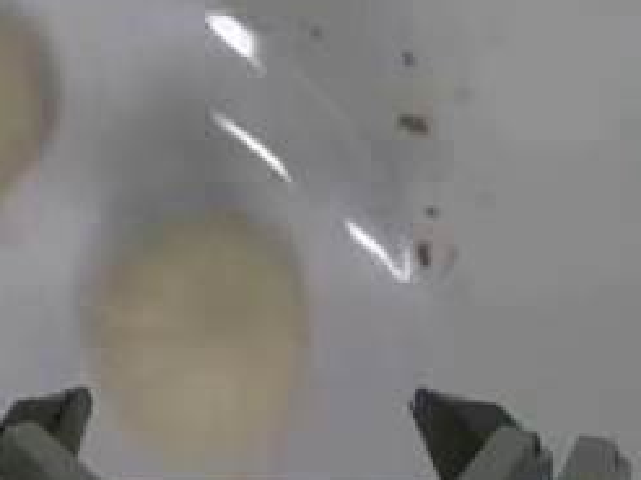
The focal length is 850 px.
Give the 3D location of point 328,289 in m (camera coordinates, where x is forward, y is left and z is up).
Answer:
(0.328, -0.002, -0.019)

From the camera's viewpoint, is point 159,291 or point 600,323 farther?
point 600,323

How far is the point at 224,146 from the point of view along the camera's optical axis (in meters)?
0.320

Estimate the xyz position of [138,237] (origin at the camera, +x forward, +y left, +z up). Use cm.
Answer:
(30.6, 6.7, 0.1)

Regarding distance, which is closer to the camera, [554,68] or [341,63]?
[341,63]

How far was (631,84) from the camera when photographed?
15.77 inches

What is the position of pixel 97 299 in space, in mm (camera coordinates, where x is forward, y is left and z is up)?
(299, 81, -21)

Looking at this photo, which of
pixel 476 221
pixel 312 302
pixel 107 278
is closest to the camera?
pixel 107 278

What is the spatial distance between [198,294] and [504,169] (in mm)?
144

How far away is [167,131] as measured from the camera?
0.313 metres

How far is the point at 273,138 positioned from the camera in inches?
12.88

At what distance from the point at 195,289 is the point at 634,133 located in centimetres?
21.4

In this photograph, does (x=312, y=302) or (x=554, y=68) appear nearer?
(x=312, y=302)

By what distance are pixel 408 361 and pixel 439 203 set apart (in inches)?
2.65

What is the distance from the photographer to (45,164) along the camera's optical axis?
0.296 m

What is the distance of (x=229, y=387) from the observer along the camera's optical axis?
1.026ft

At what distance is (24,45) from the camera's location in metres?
0.291

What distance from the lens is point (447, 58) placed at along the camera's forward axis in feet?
1.205

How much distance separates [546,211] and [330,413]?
13.0cm

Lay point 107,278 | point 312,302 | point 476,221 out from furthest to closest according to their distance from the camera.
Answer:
1. point 476,221
2. point 312,302
3. point 107,278

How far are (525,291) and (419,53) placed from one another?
0.357 feet

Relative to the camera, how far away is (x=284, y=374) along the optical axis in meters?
0.320
